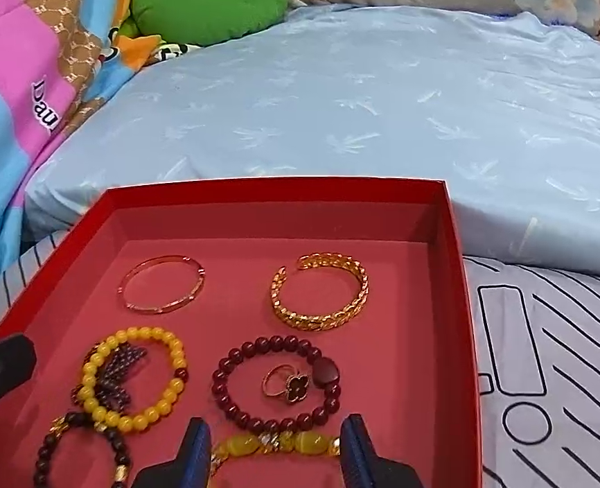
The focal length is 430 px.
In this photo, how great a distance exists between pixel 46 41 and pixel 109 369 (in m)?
0.428

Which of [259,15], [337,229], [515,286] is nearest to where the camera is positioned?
[515,286]

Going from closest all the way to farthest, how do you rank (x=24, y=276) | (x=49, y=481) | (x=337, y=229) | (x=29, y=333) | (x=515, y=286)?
(x=49, y=481), (x=29, y=333), (x=515, y=286), (x=337, y=229), (x=24, y=276)

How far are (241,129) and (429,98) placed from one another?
19.5 cm

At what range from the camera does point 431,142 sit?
13.27 inches

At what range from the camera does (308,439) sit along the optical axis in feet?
0.568

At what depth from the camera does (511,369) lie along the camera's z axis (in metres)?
0.196

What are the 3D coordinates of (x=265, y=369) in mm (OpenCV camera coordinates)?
(-18, 64, 215)

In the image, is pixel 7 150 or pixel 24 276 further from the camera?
pixel 7 150

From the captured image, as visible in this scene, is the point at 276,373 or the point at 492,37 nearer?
the point at 276,373

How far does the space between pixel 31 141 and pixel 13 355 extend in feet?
1.201

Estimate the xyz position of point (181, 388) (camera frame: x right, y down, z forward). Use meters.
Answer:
(-0.061, 0.073, 0.206)

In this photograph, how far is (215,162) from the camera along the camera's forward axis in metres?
0.331

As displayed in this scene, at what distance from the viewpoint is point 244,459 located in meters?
0.173

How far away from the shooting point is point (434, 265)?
0.261 meters

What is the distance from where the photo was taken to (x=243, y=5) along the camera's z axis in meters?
0.797

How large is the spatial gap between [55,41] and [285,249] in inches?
16.20

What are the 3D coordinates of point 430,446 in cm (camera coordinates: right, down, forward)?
(6.0, 8.7, 17.0)

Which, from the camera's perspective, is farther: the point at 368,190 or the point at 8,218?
the point at 8,218

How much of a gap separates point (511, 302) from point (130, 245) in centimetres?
27.5

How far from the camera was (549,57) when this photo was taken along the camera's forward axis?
24.13 inches

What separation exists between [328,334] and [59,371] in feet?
0.542

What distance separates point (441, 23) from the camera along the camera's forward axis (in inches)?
29.91
